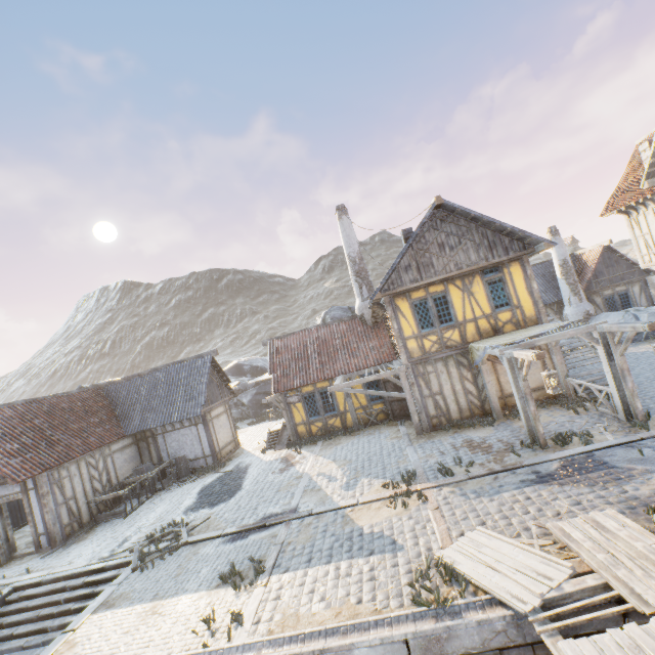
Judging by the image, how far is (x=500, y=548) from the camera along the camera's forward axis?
610 centimetres

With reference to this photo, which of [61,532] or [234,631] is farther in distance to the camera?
[61,532]

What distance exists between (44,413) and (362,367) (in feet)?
50.1

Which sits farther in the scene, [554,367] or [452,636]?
[554,367]

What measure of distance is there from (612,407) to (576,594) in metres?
8.55

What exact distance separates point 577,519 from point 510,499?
5.55 feet

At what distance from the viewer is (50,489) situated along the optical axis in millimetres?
12859

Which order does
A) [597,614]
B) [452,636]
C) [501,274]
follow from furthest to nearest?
[501,274] > [452,636] > [597,614]

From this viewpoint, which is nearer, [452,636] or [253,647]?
[452,636]

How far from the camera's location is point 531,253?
13109 mm

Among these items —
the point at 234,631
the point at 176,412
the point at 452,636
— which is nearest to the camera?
the point at 452,636

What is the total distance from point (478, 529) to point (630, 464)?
4.22m

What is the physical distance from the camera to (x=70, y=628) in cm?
760

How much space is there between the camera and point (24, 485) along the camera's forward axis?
1267 centimetres

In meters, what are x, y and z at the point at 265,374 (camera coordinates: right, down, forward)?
(-7.22, 5.43, 38.19)

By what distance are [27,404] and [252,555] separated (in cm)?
1428

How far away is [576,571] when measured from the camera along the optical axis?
514 centimetres

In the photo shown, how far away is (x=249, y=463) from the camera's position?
53.7 ft

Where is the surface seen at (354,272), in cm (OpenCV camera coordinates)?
(155, -313, 1870)

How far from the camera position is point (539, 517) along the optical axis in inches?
269

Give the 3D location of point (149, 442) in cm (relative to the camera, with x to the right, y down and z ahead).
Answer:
(-967, 627, 1784)

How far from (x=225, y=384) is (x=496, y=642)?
18.1m

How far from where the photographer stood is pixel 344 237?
62.0 feet
